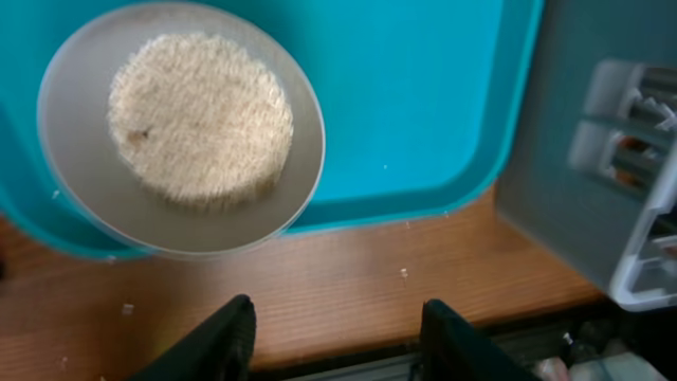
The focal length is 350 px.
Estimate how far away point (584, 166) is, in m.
0.193
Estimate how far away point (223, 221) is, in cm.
19.4
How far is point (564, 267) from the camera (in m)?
0.314
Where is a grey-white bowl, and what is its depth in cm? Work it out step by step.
Location: (99, 183)
Opposite edges: (39, 129), (323, 129)
Size in the image = 323 - 39 = 284 px
Real size ~ 12.7 cm
Depth = focal length * real size / size in the image = 350 * 12.7 / 284 = 15.7 cm
